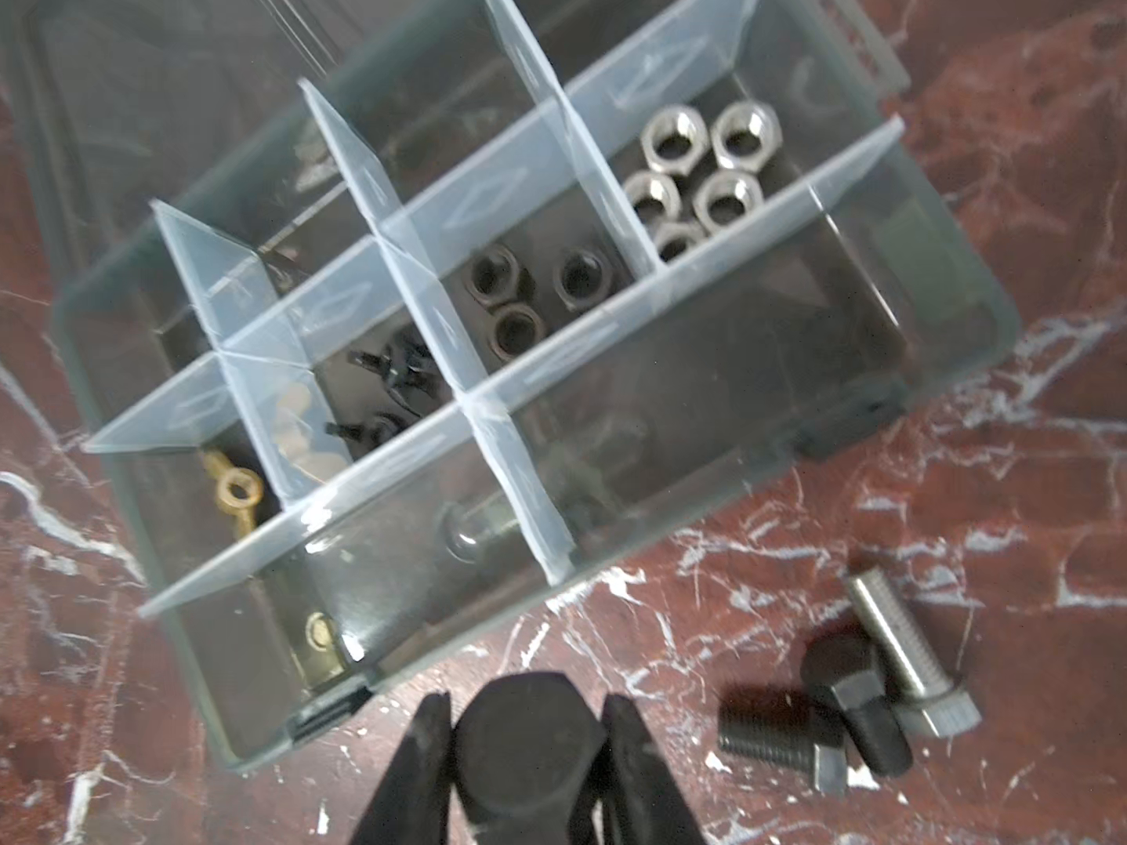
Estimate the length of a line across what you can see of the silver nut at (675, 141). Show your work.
Real size ≈ 2.7 cm
Opposite edges: (666, 106), (684, 176)
Size in pixels = √((684 - 666)² + (176 - 106)²) = 72 px
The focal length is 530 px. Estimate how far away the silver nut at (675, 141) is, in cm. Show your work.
Depth = focal length × real size / size in pixels = 530 × 2.7 / 72 = 19.9 cm
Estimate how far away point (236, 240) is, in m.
0.243
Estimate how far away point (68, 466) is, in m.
0.284
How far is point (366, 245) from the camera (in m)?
0.183
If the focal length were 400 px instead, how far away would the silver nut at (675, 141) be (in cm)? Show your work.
Depth = focal length × real size / size in pixels = 400 × 2.7 / 72 = 15.0 cm
